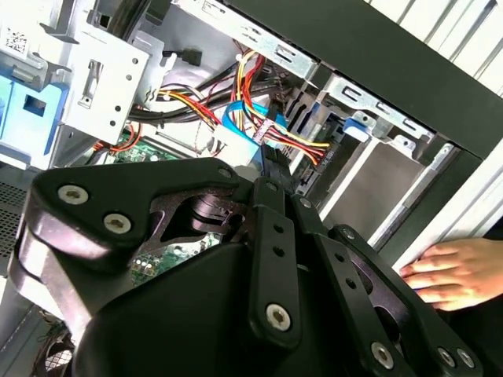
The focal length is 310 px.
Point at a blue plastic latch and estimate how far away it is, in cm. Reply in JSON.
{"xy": [354, 129], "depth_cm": 20.0}
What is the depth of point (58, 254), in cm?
6.8
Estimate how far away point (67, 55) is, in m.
0.171
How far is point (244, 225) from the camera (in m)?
0.103
